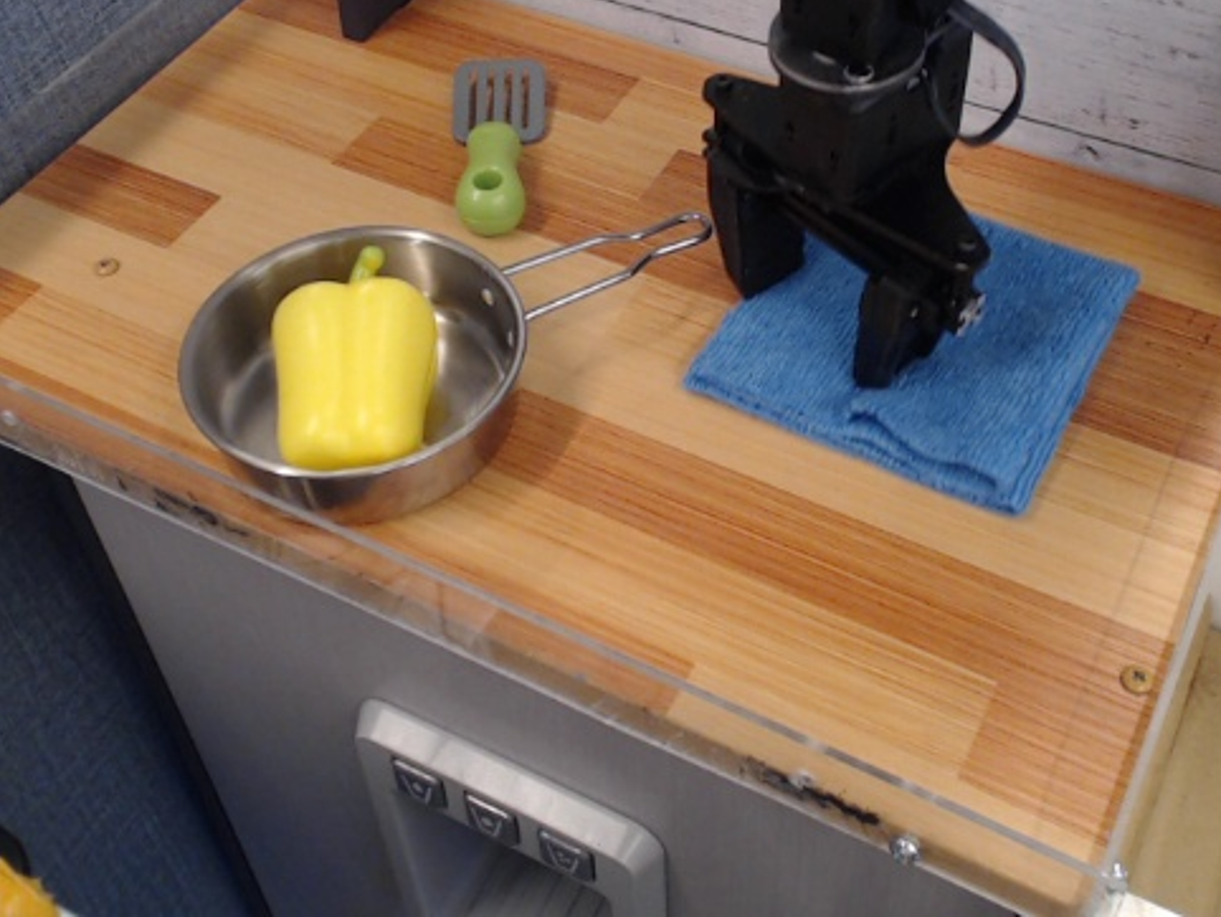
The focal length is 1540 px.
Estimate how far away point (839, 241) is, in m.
0.433
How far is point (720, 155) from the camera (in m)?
0.448
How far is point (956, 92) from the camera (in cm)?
41.3
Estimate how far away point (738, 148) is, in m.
0.448
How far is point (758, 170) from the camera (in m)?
0.447
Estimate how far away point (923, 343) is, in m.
0.453
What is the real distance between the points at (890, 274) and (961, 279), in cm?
2.0
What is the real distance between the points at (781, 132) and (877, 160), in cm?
2.7
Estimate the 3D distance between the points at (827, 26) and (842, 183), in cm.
4.8
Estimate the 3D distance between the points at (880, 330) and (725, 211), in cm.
6.3
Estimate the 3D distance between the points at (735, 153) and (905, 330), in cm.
7.4
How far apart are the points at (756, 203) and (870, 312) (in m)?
0.055
